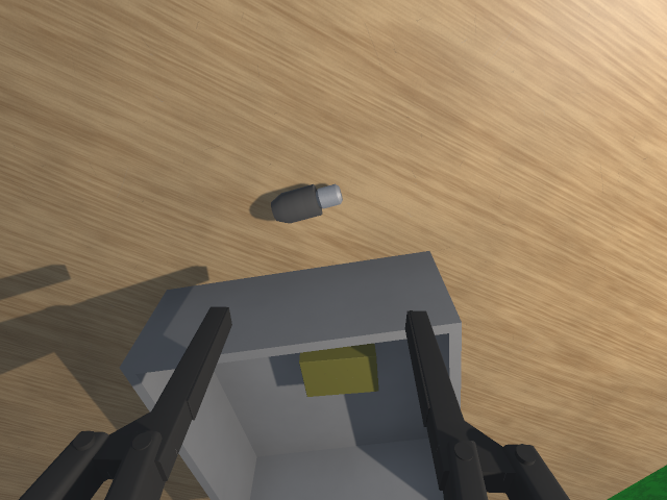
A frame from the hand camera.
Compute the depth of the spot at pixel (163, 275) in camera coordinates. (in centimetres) 25.4 cm.
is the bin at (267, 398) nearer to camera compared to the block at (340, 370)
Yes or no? No.
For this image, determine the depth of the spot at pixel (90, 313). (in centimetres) 27.1 cm.
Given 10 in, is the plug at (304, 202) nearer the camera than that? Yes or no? Yes.
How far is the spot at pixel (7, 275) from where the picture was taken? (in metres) 0.252 m.
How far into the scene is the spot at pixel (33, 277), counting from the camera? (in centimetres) 25.4 cm.
